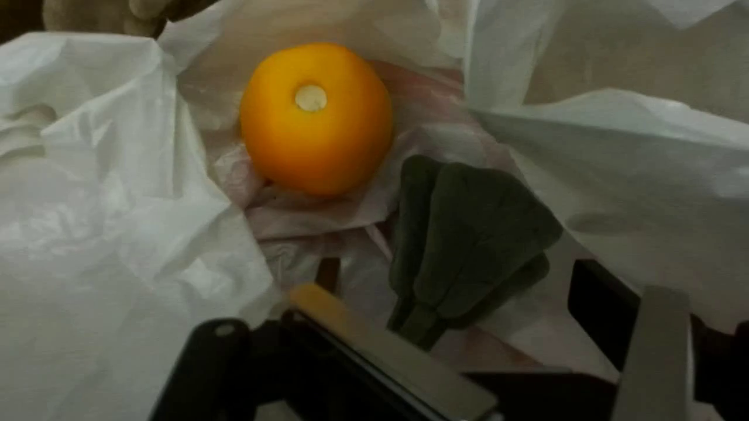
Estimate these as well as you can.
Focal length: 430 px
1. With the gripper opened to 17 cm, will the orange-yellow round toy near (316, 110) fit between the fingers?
Yes
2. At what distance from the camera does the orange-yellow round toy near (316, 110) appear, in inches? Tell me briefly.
The z-distance from the camera to the orange-yellow round toy near (316, 110) is 7.7 in.
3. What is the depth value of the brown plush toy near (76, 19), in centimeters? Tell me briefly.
Measured from the camera, the brown plush toy near (76, 19) is 19.2 cm away.
